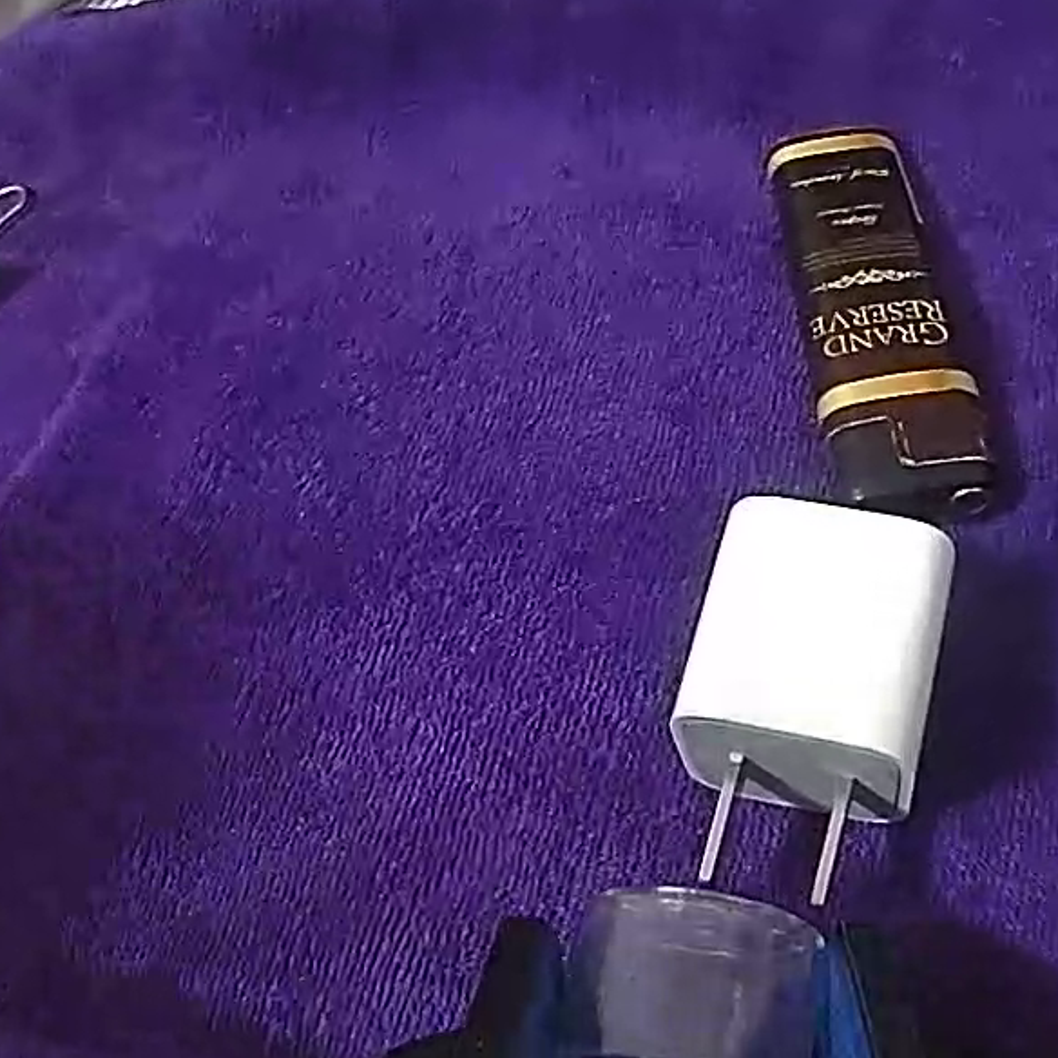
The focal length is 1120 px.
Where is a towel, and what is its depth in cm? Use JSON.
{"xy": [240, 636], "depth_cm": 15.8}
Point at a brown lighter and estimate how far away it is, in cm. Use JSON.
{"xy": [904, 415], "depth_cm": 14.9}
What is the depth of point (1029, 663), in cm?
14.1
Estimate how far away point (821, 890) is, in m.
0.13
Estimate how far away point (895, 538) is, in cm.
12.2
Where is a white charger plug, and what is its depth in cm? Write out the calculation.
Pixel: (814, 653)
Edges: (681, 679), (924, 723)
Size in pixels = √((924 − 681)² + (723 − 679)²) = 247 px
Real size ≈ 2.6 cm
Distance from the camera = focal length × real size / size in pixels = 1120 × 2.6 / 247 = 11.8 cm
